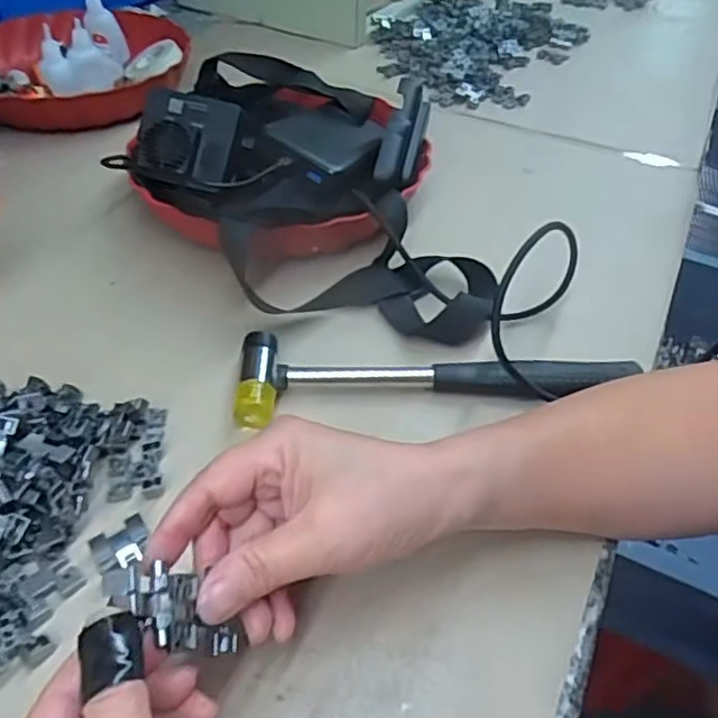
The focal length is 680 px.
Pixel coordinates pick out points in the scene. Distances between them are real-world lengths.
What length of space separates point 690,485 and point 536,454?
8.8 cm

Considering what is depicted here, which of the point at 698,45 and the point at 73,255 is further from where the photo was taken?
the point at 698,45

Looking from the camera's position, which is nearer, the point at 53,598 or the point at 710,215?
the point at 53,598

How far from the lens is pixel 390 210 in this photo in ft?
1.609

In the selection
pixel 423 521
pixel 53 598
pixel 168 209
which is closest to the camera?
pixel 423 521

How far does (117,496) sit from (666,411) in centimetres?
29.1

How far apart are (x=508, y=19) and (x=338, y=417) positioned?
713 mm

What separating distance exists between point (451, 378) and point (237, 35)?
27.09 inches

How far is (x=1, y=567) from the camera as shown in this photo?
0.341 metres

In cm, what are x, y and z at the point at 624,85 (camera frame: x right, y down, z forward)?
(32.9, -33.8, 81.1)

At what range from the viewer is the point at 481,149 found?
64.0 cm

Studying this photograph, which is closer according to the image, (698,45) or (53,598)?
(53,598)

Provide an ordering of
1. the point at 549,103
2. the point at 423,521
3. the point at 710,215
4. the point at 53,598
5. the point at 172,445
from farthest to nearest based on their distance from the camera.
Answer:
the point at 710,215, the point at 549,103, the point at 172,445, the point at 53,598, the point at 423,521

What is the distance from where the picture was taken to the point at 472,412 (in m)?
0.432

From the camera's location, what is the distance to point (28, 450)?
1.216 ft

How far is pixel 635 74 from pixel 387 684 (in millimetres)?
804

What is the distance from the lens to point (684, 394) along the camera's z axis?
1.183 ft

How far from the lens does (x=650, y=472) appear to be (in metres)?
0.340

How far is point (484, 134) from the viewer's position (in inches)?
26.32

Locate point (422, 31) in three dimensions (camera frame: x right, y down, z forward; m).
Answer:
(0.083, -0.427, 0.848)

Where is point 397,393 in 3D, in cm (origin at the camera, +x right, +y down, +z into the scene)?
(2.4, 2.0, 43.0)

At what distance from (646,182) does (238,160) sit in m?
0.393

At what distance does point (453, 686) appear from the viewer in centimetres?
31.7
